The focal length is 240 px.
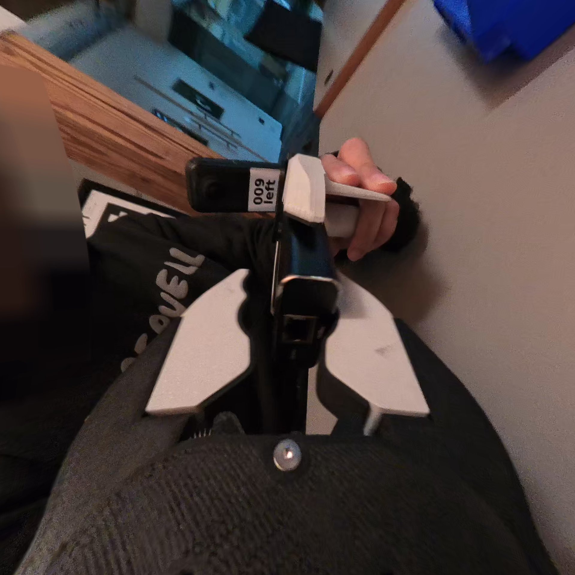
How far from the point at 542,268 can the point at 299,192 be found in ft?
0.493

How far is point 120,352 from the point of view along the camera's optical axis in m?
0.314

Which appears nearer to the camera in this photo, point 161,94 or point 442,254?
point 442,254

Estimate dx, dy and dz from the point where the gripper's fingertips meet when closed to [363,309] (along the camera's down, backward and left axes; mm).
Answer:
(17, 48, -30)

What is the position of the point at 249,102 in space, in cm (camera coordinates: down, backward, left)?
(-365.3, -476.5, 76.0)

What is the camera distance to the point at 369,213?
178mm

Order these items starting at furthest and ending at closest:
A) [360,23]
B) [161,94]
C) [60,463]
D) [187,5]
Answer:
[187,5] → [161,94] → [360,23] → [60,463]

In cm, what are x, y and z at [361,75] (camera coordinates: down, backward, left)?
(-43.0, -49.0, -14.9)

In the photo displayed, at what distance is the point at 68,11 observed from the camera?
122.94 inches

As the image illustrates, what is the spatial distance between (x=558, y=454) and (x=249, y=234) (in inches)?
17.06

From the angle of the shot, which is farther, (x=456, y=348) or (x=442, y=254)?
(x=442, y=254)

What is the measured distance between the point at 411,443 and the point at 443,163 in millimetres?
261

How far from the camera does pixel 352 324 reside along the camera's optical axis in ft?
0.293

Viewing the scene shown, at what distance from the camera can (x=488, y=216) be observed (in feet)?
0.582

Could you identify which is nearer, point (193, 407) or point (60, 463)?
point (193, 407)

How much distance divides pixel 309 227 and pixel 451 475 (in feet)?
0.285

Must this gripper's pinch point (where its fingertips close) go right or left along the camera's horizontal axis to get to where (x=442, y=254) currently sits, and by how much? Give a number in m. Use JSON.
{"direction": "right", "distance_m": 0.127}

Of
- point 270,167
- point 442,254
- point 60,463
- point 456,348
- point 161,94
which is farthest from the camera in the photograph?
point 161,94

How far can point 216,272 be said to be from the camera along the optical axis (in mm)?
415

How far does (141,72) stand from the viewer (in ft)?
11.692

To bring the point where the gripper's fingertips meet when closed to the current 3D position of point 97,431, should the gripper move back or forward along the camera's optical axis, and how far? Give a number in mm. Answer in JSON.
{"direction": "back", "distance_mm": 87}

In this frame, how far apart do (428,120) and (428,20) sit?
212 millimetres

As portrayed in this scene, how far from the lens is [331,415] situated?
0.775 feet

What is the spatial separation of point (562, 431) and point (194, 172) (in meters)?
0.274

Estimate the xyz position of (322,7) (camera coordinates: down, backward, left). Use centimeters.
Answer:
(-322.8, -278.6, -39.9)

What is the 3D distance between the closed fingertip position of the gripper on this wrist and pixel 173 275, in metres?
0.301

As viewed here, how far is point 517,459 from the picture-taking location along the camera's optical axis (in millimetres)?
122
